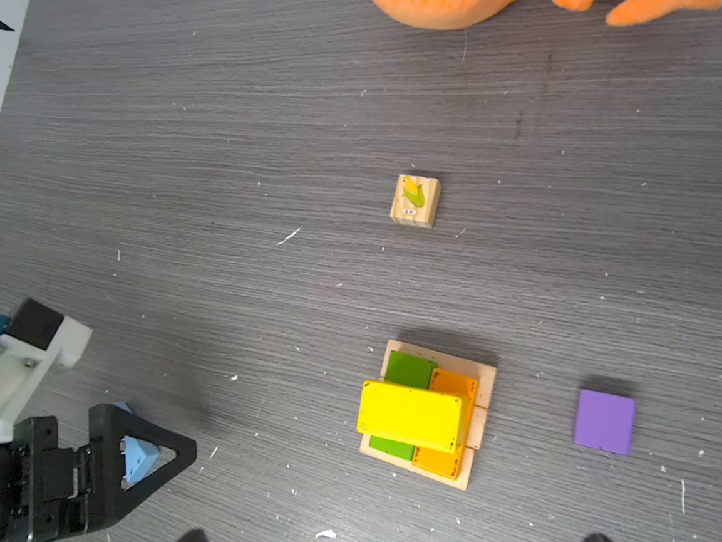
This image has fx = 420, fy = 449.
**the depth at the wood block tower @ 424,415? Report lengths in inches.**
Approximately 8.8 in.

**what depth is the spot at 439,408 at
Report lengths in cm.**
Around 22.1 cm.

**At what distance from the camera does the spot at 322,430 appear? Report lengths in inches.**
12.1 in, roughly.

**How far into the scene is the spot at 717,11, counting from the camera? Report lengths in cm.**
It's about 26.5 cm away.

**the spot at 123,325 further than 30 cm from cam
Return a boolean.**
True

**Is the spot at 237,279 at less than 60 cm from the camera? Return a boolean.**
True

